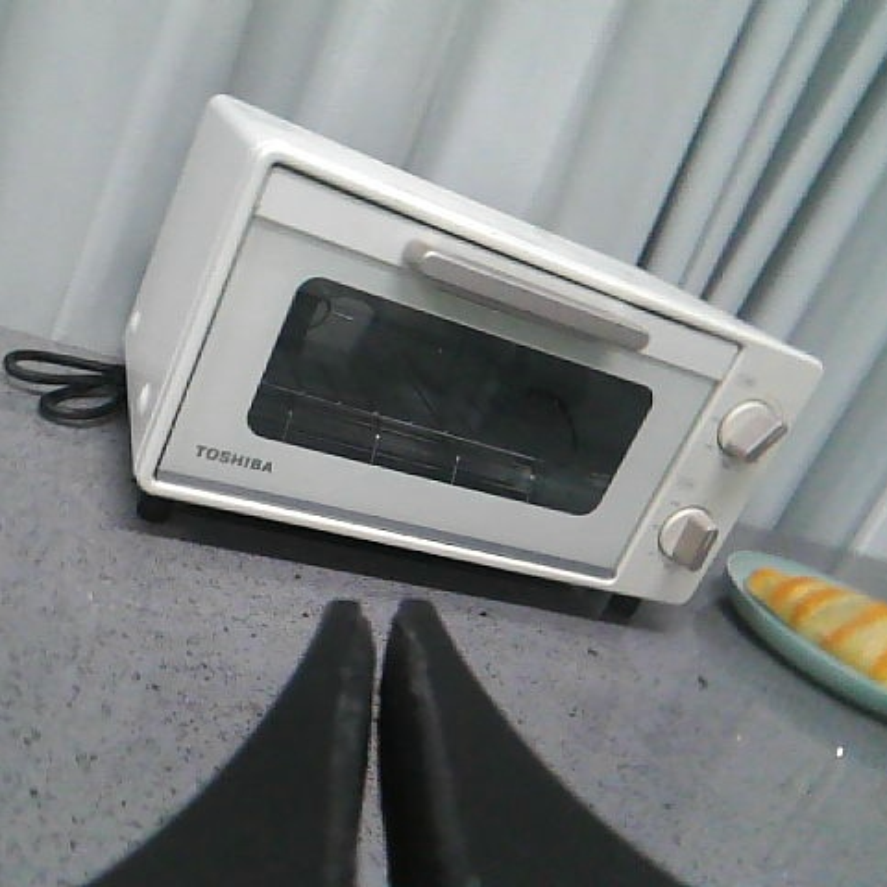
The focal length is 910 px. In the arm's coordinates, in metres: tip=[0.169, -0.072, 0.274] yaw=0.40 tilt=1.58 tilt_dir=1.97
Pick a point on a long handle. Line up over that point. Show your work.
Long handle: pixel (527, 291)
Where the gripper would land: below the image
Error right in the image ~ 0.080 m
Error up in the image ~ 0.339 m
Image right, in the arm's axes = (cos(yaw), sin(yaw)) = (cos(0.40), sin(0.40)) = (0.921, 0.389)
Image up, in the arm's axes = (-sin(yaw), cos(yaw)) = (-0.389, 0.921)
Move = error right * image right + error up * image up = 0.080 * (0.921, 0.389) + 0.339 * (-0.389, 0.921) = (-0.058, 0.343) m
New position = tip + move = (0.169, -0.072) + (-0.058, 0.343) = (0.111, 0.271) m
Distance to move = sqrt((-0.058)**2 + 0.343**2) = 0.348 m
Already lined up (within 0.02 m)? 0.348 >= 0.02, so no
